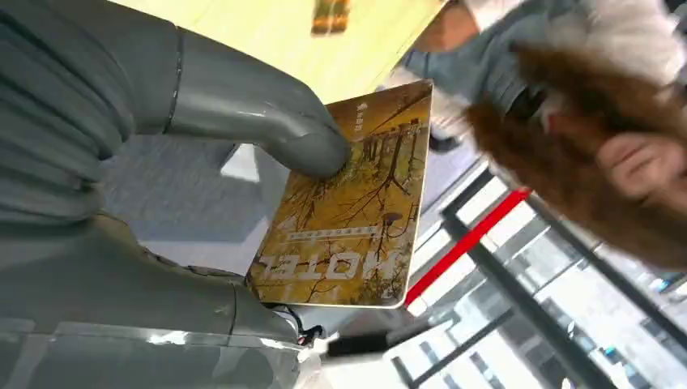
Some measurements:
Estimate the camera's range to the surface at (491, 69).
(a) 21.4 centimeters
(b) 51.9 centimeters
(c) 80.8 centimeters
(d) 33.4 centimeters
c
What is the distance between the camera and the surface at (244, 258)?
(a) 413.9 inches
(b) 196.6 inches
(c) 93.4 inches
c
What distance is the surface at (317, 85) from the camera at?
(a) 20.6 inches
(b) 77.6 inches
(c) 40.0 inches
a
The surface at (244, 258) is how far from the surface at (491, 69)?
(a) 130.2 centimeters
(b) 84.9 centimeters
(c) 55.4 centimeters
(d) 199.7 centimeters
d
